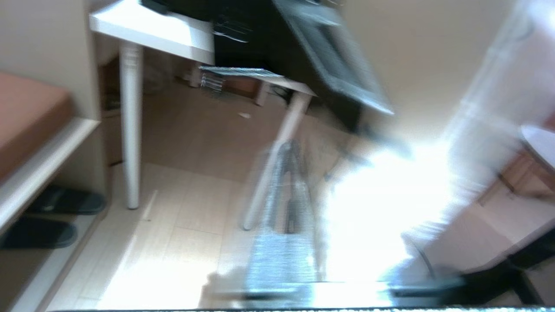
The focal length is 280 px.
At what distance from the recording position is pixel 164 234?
1.064 metres

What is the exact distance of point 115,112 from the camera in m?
1.067

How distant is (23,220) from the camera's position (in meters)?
0.838

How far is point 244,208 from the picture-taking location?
1.269 m

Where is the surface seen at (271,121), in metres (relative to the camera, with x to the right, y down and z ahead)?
(-0.011, -0.250, 1.832)

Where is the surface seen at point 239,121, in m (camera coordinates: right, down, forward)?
(-0.202, -0.235, 1.722)

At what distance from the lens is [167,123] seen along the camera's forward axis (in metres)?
1.509

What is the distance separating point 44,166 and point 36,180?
0.042m

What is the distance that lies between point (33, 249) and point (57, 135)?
1.226 ft

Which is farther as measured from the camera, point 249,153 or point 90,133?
point 249,153

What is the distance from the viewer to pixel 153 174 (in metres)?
1.245

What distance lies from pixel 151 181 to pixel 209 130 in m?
0.473

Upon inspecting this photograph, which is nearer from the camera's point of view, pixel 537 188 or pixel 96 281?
pixel 96 281

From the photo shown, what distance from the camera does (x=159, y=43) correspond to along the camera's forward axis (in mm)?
661

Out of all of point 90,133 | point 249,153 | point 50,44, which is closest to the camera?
point 50,44

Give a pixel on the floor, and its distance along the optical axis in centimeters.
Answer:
(173, 216), 113.1 centimeters

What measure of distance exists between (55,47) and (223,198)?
80.0cm

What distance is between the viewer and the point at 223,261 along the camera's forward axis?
105.9cm
